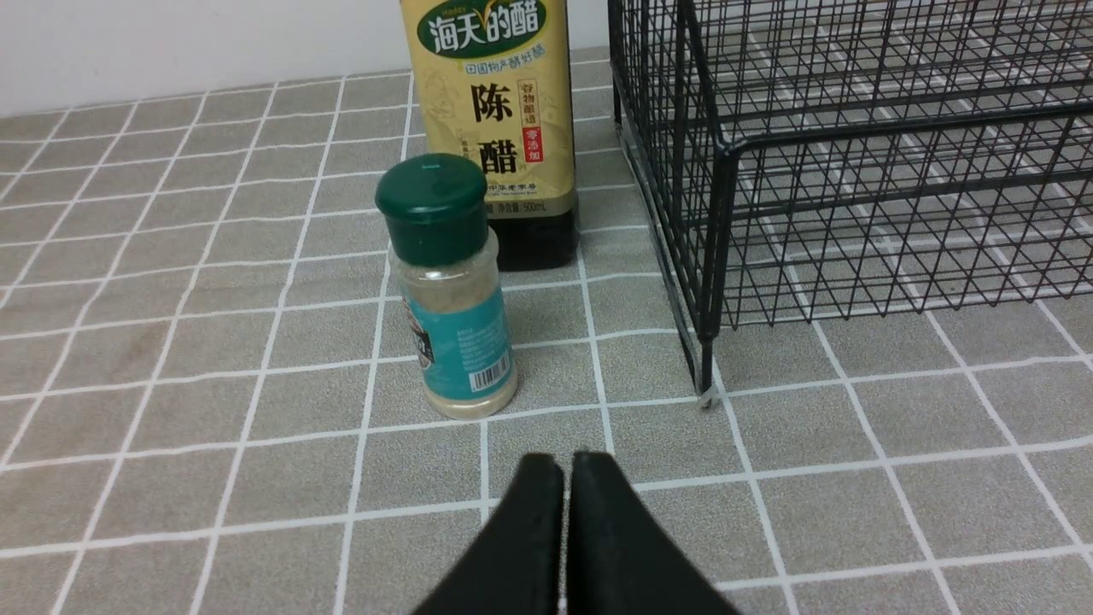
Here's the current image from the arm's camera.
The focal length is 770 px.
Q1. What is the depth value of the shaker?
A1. 0.256m

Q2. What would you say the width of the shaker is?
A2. 0.034m

